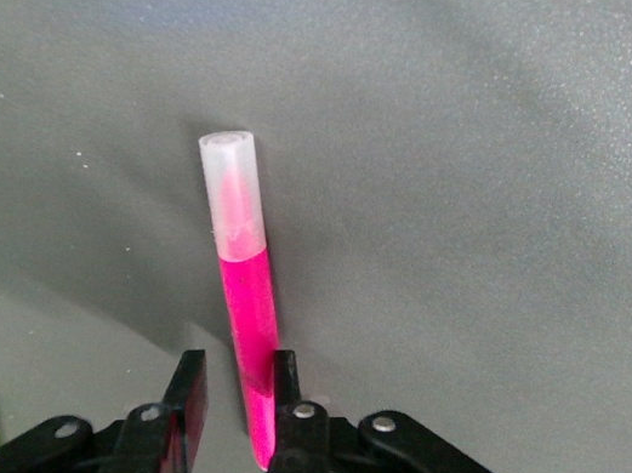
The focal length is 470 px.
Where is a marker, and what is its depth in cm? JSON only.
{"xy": [242, 263], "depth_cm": 13.5}
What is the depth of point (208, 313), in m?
0.164
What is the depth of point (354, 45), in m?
0.119
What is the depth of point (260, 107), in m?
0.129
